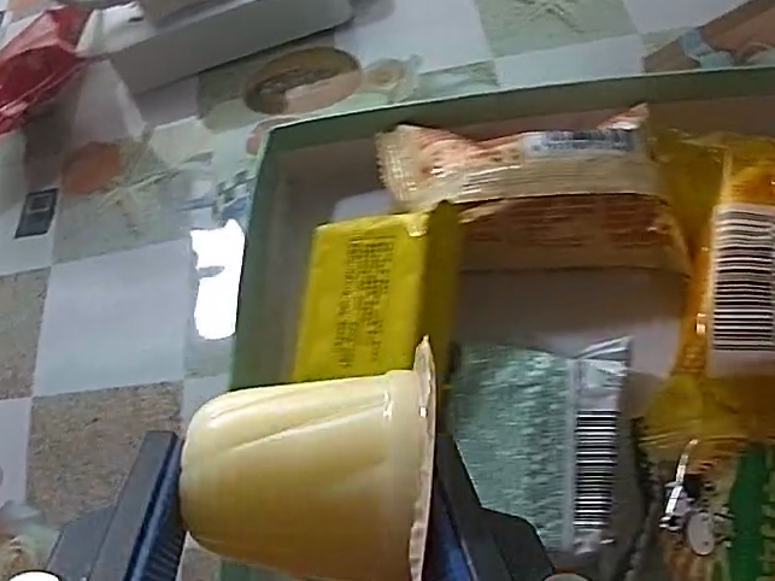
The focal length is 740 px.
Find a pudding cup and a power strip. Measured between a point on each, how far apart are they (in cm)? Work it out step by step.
Pudding cup: pixel (307, 476), depth ≈ 9.9 cm
Power strip: pixel (235, 0), depth ≈ 32.1 cm
Offset in the image plane ≈ 14.9 cm
Depth offset = 32.1 − 9.9 = 22.2 cm
Total distance = √(offset in the image plane² + depth offset²) = √(14.9² + 22.2²) = 26.7 cm
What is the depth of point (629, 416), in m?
0.200
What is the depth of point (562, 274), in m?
0.242
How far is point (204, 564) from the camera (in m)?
0.232
